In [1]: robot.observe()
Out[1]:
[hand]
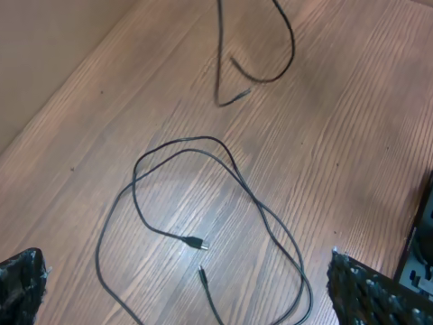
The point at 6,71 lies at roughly 19.9 in from the camera.
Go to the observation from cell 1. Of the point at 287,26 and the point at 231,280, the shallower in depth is the point at 231,280.
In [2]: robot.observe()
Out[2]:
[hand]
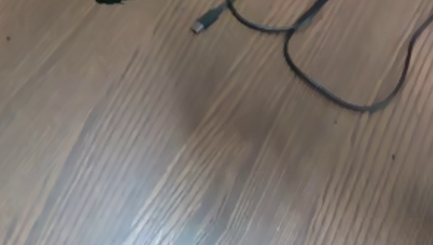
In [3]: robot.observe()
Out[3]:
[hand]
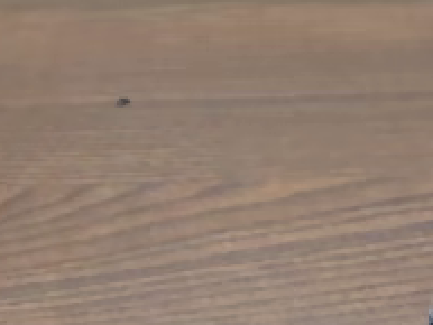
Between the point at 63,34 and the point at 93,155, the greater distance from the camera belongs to the point at 63,34.
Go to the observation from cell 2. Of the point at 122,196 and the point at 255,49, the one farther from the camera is the point at 255,49.
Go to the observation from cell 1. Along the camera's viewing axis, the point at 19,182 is 21.6 in out.
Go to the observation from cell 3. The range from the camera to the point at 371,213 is 16.1 in.
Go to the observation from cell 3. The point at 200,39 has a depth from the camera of 22.3 in.
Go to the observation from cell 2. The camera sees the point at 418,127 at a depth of 23.7 in.
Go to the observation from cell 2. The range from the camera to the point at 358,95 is 24.2 in.
